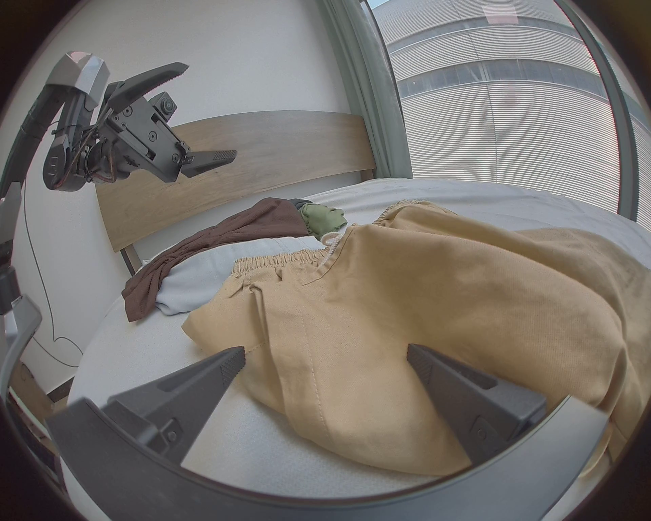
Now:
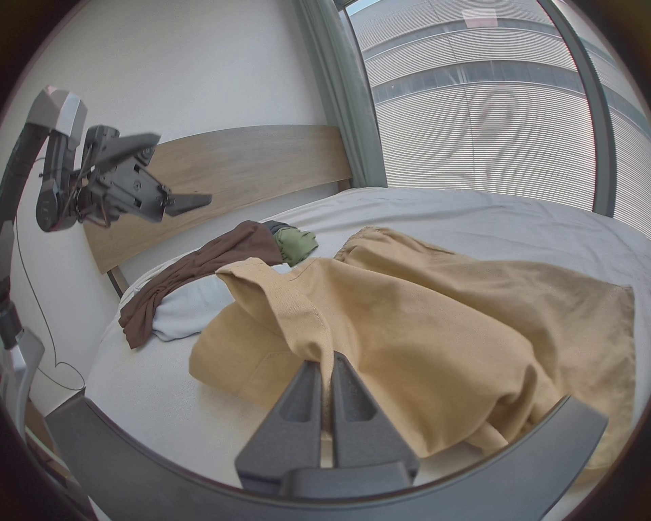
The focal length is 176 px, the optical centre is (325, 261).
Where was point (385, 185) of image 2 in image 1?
[409, 177]
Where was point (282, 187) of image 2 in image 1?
[304, 173]
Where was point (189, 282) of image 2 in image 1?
[201, 252]
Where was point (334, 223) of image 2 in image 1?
[362, 204]
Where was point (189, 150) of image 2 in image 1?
[210, 131]
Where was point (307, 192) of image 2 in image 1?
[330, 180]
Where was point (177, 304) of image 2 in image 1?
[186, 274]
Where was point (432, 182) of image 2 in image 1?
[458, 175]
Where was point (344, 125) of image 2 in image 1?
[368, 114]
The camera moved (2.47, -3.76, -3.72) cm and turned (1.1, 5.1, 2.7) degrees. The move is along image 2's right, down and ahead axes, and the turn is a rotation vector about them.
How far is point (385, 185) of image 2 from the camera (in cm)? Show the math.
Same point in image 1: (409, 177)
Lens distortion: too large to triangulate
Estimated depth ≈ 108.5 cm
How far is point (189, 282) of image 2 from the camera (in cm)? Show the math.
Same point in image 1: (201, 252)
Lens distortion: too large to triangulate
Estimated depth ≈ 26.0 cm
